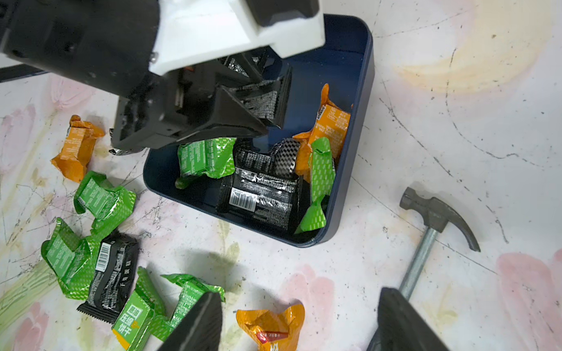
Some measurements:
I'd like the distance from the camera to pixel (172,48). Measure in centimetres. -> 14.1 centimetres
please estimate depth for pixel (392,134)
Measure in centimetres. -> 25.4 centimetres
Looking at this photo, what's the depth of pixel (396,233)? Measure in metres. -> 0.241 metres
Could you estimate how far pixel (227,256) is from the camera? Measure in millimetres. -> 294 millimetres
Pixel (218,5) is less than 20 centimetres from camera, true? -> yes
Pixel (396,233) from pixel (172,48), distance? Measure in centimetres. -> 21.6 centimetres
